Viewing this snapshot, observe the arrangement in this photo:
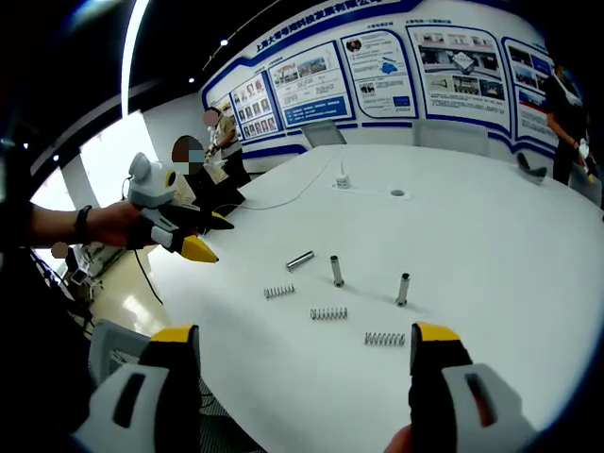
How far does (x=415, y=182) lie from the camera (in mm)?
523

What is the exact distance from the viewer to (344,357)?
207 mm

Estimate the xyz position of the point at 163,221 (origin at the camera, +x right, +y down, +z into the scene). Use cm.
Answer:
(-18.4, -1.6, 20.9)

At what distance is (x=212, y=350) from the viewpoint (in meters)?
0.246

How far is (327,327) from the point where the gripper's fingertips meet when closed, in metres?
0.143

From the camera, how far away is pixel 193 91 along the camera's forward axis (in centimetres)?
327.9

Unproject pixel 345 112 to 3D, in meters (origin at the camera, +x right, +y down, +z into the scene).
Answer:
(0.477, -1.445, 2.023)

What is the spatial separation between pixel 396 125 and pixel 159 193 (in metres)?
2.237

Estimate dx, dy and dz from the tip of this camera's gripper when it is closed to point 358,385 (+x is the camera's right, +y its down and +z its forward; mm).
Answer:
(56, 112, 47)

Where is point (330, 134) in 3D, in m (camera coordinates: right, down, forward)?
(0.227, -0.906, 1.644)

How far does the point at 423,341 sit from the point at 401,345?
0.156 m

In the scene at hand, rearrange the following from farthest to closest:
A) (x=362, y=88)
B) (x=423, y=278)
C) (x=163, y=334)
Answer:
(x=362, y=88), (x=423, y=278), (x=163, y=334)

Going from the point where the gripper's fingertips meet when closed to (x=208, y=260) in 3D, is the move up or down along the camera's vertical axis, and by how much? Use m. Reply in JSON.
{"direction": "up", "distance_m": 0.031}

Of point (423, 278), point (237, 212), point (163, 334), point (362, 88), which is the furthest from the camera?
point (362, 88)

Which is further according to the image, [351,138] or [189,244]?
[351,138]

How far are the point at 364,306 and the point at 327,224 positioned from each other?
0.768 feet

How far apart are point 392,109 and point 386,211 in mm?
1905

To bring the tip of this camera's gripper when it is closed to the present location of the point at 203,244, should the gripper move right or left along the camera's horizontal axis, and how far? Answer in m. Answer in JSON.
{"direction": "left", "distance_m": 0.125}

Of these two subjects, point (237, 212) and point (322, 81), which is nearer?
point (237, 212)

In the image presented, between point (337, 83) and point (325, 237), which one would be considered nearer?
point (325, 237)

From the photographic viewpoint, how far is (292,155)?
3.003 metres

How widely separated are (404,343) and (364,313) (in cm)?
7.3

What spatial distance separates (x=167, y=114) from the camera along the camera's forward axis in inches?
119.14

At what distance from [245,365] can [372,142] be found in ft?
7.885

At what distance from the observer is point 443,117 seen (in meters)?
1.353

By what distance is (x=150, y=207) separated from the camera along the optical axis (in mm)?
211

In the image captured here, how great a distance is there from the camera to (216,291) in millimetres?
358
